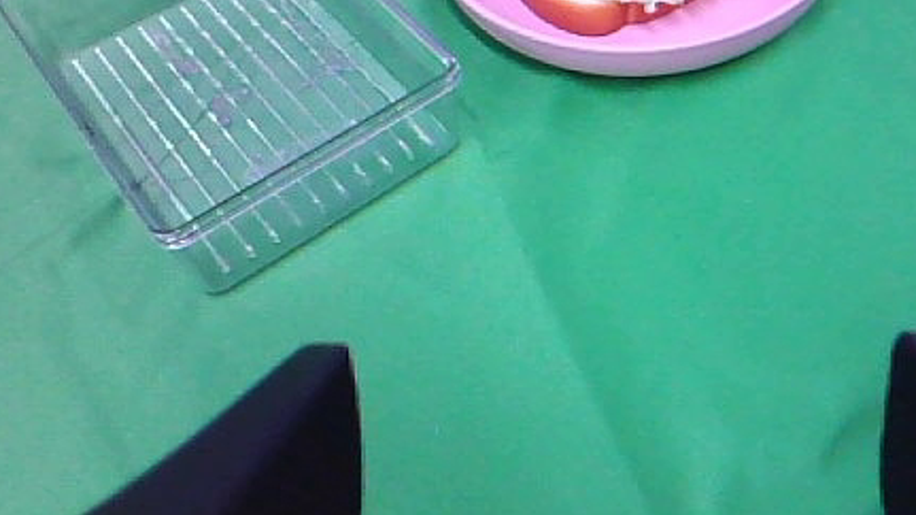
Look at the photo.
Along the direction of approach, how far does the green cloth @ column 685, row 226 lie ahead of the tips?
0.291 m in the pointing direction.
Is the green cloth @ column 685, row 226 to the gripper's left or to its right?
Right, as far as I can tell.
